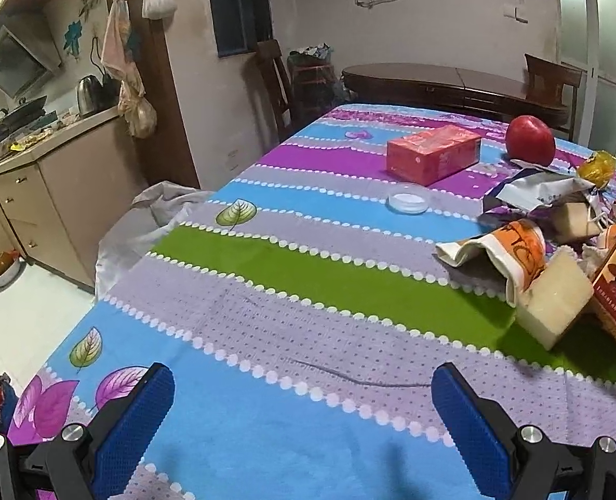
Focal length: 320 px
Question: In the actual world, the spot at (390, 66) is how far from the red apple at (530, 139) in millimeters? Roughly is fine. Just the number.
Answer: 1475

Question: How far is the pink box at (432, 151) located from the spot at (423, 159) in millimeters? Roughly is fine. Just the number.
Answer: 18

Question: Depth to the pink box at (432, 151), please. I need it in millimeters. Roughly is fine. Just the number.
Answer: 316

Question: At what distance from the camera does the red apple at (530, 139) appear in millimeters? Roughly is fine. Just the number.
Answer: 344

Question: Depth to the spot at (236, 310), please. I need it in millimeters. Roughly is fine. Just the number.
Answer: 210

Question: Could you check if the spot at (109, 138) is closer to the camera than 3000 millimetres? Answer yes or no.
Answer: Yes.

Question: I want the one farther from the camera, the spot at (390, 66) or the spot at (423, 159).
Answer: spot at (390, 66)

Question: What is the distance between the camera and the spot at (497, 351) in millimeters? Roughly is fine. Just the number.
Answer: 160

